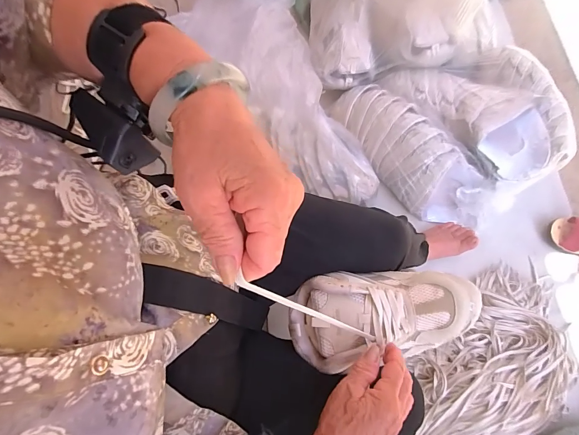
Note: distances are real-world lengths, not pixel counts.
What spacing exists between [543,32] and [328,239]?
115.3cm

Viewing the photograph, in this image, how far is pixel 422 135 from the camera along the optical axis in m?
0.73

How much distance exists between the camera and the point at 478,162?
29.22 inches

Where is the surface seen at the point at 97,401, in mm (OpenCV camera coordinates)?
(-99, 96, 171)

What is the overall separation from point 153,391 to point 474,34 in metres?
0.98

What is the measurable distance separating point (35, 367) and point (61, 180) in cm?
9.4

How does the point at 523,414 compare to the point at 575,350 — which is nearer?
the point at 523,414

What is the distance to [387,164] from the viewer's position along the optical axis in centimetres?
77.7

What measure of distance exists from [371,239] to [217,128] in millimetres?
285

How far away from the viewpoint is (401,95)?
30.20 inches

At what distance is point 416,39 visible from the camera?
733 millimetres

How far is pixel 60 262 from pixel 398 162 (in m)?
0.70

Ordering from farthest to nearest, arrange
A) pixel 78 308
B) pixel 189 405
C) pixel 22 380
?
1. pixel 189 405
2. pixel 78 308
3. pixel 22 380

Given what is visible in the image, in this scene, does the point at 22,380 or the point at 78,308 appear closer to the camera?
the point at 22,380

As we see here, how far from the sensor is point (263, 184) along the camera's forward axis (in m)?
0.18

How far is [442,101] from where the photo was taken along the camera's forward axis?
76.1cm

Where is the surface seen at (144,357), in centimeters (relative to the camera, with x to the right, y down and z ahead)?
(-8.4, 8.2, 19.4)

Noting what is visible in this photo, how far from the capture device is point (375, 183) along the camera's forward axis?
0.73 meters

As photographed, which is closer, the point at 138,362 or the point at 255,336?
the point at 138,362

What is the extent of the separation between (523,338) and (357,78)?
0.70 m

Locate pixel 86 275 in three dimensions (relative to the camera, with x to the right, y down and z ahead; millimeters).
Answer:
(-108, 32, 182)

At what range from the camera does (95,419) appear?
17.0 centimetres

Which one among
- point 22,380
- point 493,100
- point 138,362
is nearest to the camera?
point 22,380
